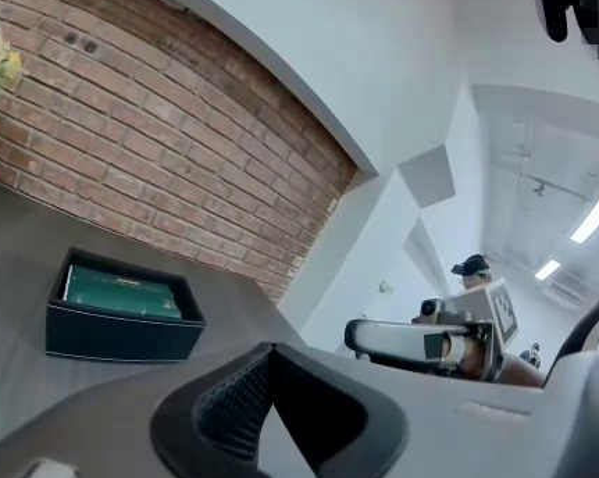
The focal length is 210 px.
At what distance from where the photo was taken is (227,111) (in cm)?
57.0

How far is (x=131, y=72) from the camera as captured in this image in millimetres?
369

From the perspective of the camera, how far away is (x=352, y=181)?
3.235 feet

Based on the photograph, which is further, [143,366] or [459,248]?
[459,248]

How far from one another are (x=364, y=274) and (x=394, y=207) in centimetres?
33.5

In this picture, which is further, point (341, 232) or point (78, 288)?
point (341, 232)

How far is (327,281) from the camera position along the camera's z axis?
0.872 m

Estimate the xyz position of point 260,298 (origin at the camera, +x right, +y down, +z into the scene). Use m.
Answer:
(-0.135, 0.210, 0.716)

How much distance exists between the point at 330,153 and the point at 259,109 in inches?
14.06

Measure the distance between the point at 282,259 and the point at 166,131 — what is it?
2.152ft

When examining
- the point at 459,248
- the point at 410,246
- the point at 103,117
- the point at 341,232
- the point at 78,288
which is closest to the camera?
the point at 78,288

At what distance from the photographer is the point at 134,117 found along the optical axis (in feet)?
1.380

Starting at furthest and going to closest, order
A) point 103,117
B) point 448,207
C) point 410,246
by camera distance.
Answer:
point 410,246, point 448,207, point 103,117

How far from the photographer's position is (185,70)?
45.2 centimetres

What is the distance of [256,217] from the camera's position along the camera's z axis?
0.765 metres

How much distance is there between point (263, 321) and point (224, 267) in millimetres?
289

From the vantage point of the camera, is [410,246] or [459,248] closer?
[410,246]

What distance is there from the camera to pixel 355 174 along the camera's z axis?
991 millimetres

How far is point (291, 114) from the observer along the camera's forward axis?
0.699 m

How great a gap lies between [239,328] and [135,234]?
43.0 centimetres

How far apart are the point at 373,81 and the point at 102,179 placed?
97.4 cm

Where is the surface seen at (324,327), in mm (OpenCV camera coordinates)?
(124, 413, 944)

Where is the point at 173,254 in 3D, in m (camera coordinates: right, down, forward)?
(-0.410, 0.050, 0.606)
